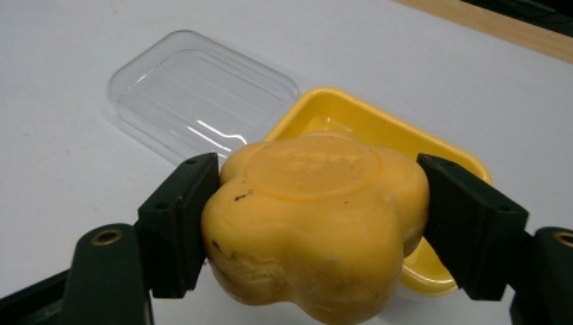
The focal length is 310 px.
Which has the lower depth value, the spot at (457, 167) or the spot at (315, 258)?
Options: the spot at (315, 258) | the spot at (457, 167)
the spot at (315, 258)
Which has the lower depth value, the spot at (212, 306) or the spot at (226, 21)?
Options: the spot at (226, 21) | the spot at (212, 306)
the spot at (212, 306)
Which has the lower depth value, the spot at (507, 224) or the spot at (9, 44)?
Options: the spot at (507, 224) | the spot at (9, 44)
the spot at (507, 224)
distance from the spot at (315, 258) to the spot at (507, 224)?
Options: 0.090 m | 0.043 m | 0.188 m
0.043 m
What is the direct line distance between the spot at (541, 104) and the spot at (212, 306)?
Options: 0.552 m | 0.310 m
0.310 m
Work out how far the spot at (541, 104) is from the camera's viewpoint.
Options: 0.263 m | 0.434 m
0.263 m
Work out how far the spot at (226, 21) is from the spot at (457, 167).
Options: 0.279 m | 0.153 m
0.279 m
